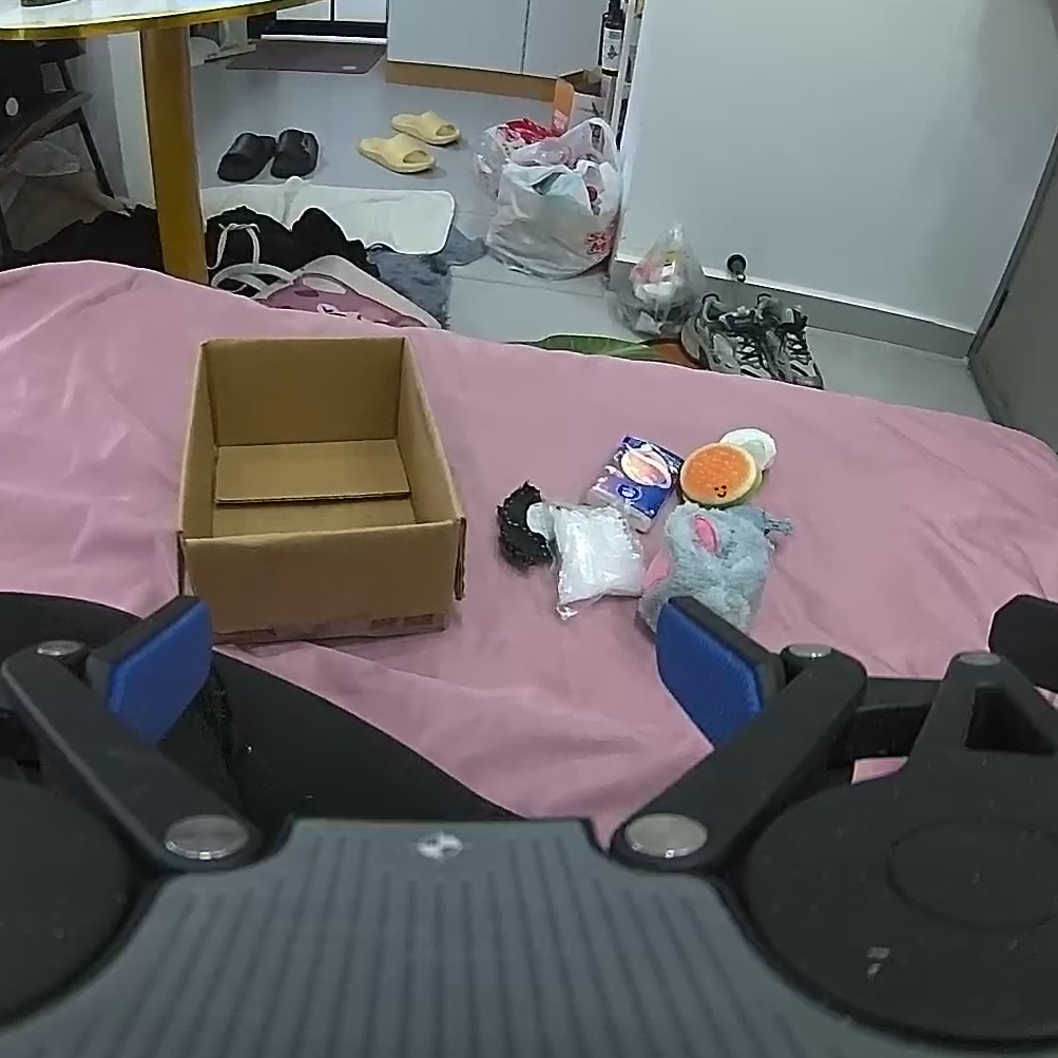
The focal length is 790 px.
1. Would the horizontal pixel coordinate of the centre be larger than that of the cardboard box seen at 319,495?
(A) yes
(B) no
A
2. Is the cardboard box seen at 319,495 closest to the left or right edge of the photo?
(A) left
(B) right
A
